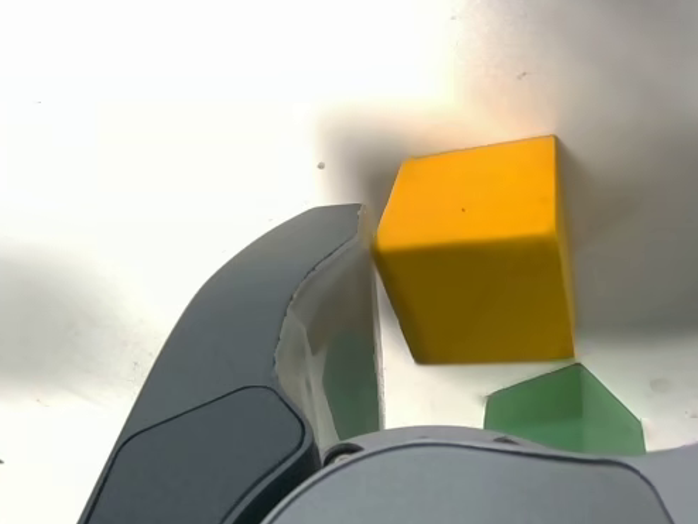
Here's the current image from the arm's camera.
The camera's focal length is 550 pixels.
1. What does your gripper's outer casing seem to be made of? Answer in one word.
Plastic
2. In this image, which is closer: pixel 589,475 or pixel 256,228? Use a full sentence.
Looking at pixel 589,475 and pixel 256,228, what sits nearer the lens is pixel 589,475.
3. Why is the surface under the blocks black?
It isn't black; it's whitish.
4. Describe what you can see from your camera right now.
An orange-yellow block sits on a pale, slightly marked surface, right beside a dark grey gripper finger. A green block is partly hidden behind the gripper at the bottom right. Bright light washes out much of the left side, and soft shadows fall on the right.
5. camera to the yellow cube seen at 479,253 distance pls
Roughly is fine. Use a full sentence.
Along the camera's viewing axis, the yellow cube seen at 479,253 is 11 centimeters out.
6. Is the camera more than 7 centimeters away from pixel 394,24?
yep
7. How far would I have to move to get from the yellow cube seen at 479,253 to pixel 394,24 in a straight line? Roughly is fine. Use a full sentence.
The segment joining the yellow cube seen at 479,253 and pixel 394,24 has a length of 6 centimeters.
